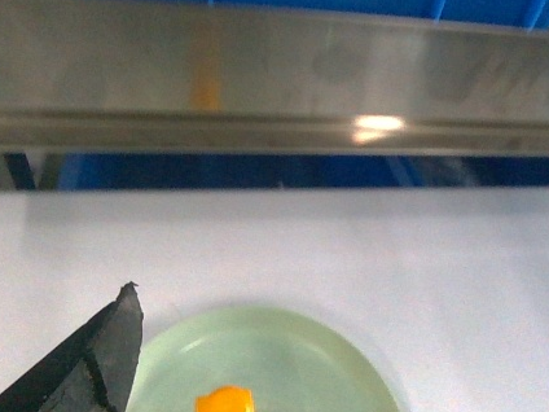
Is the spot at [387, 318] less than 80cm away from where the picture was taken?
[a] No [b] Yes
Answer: b
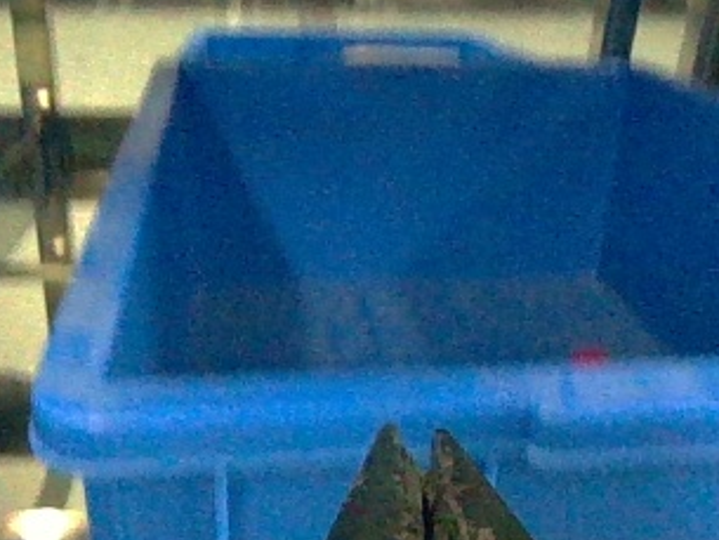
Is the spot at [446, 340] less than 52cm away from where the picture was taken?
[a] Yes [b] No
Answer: b
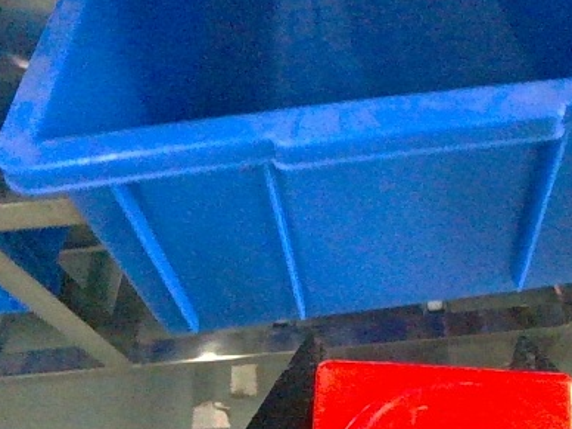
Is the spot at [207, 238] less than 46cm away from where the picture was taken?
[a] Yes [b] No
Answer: a
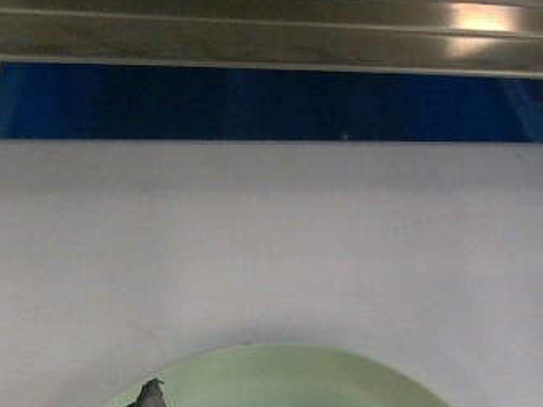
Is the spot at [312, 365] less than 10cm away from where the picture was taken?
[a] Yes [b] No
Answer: b
